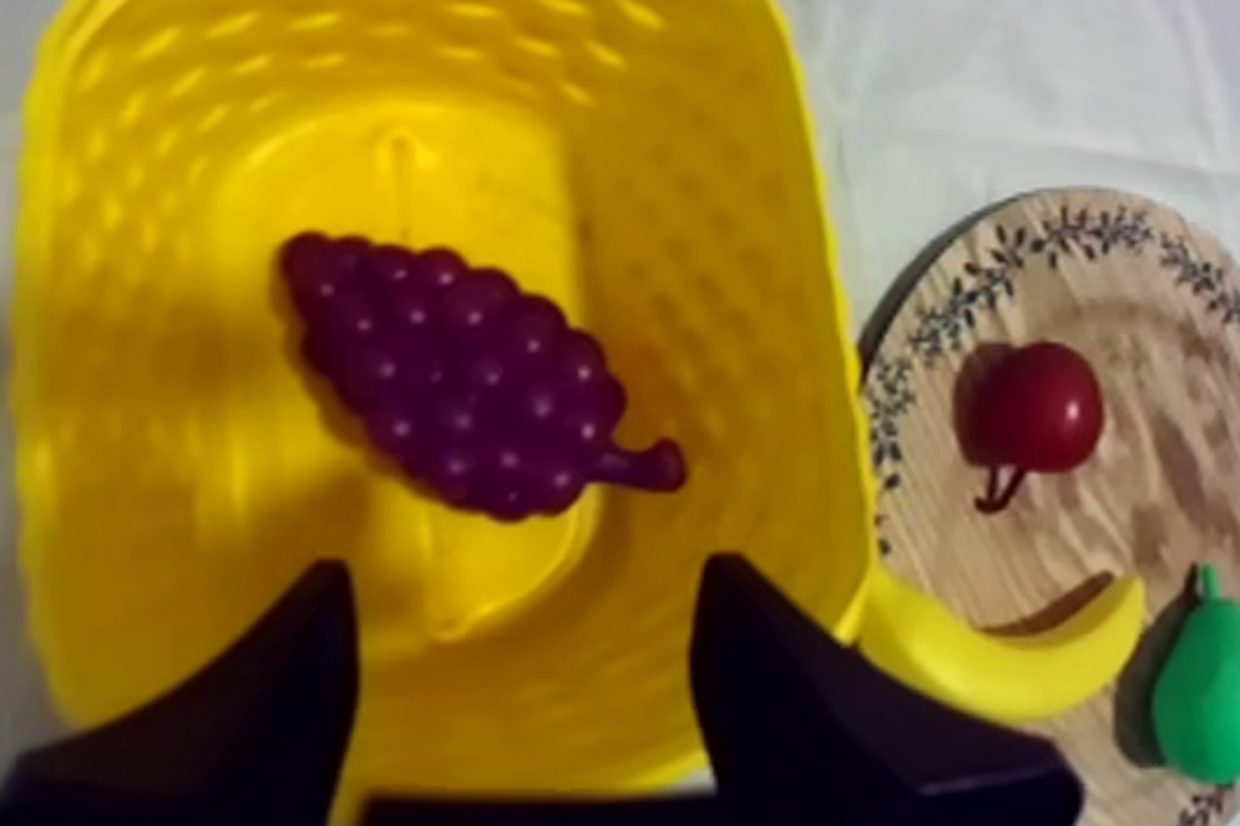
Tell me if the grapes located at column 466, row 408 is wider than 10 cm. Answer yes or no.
no
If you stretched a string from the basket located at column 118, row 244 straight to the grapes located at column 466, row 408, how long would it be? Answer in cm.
They're about 10.8 cm apart.
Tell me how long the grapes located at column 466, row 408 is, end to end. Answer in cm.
About 11.7 cm.
